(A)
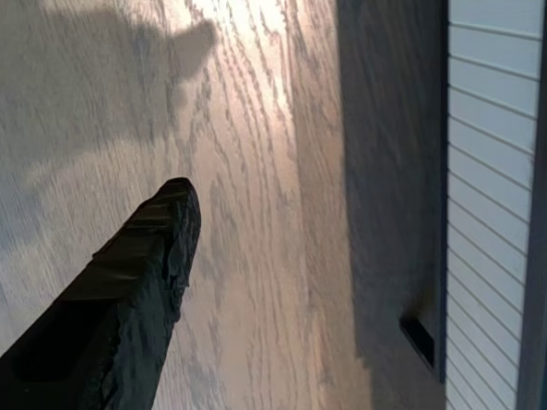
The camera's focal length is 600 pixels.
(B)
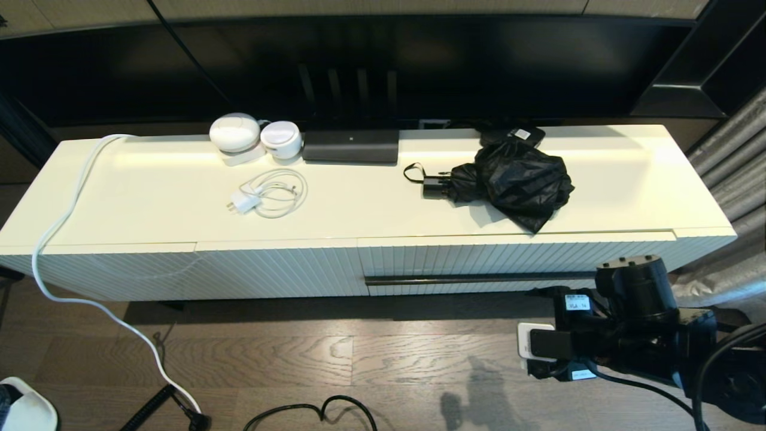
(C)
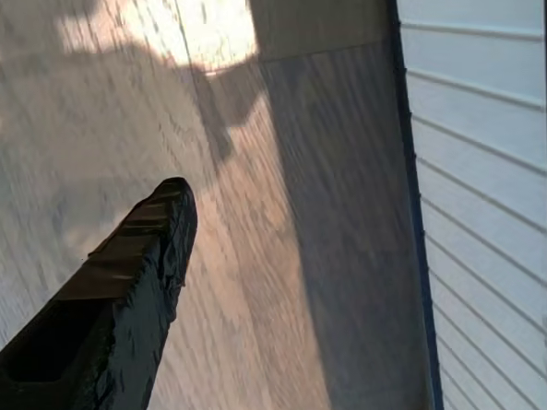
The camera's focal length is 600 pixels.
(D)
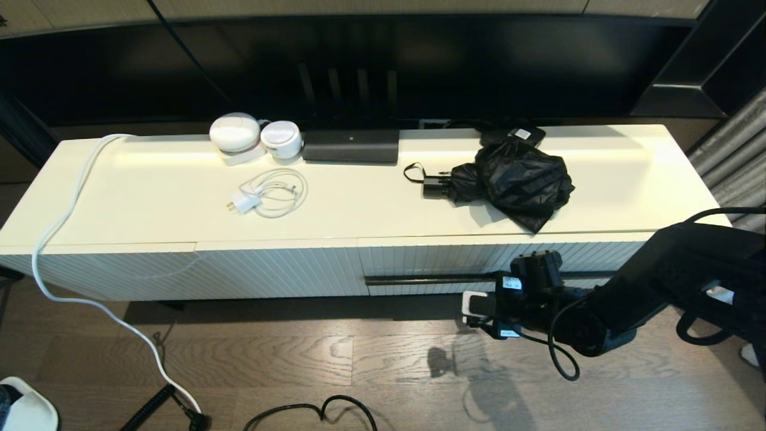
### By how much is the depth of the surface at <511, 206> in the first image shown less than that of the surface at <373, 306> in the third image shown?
11.1 cm

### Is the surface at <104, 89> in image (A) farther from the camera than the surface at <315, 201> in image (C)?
Yes

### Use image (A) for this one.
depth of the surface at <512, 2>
30.8 cm

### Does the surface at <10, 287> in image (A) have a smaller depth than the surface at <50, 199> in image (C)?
No

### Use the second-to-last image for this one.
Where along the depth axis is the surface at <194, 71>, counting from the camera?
37.2 cm

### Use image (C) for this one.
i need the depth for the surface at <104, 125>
37.1 cm

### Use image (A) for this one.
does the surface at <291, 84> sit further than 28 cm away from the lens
Yes

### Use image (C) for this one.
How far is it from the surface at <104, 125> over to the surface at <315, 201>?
13.9 cm

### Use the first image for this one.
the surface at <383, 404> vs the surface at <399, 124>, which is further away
The surface at <383, 404>

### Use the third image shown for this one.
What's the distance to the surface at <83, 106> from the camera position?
36.6 cm

